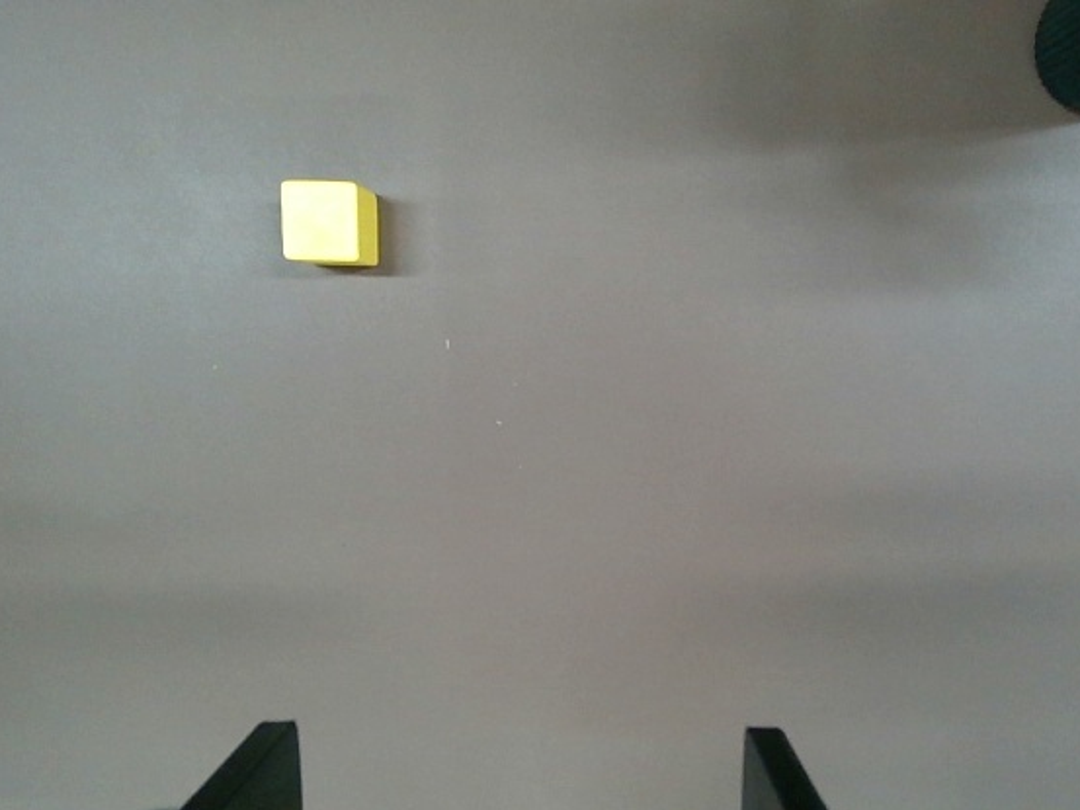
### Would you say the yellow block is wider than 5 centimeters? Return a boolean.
true

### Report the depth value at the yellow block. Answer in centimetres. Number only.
49

